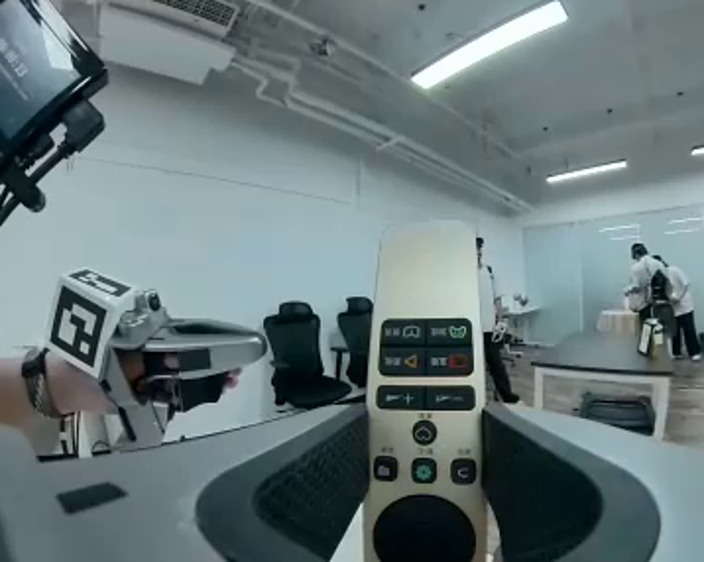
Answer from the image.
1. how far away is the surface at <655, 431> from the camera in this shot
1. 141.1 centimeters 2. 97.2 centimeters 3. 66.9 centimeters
2. 97.2 centimeters
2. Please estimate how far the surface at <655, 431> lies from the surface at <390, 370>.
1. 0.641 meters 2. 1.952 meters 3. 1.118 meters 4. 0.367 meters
2. 1.952 meters
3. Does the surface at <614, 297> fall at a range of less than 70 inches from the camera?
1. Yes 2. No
2. No
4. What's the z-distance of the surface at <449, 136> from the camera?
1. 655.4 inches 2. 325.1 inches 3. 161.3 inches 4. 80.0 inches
3. 161.3 inches
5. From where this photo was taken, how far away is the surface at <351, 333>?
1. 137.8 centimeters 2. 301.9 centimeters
2. 301.9 centimeters
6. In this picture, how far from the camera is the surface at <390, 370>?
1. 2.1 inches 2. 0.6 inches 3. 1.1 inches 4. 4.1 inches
4. 4.1 inches
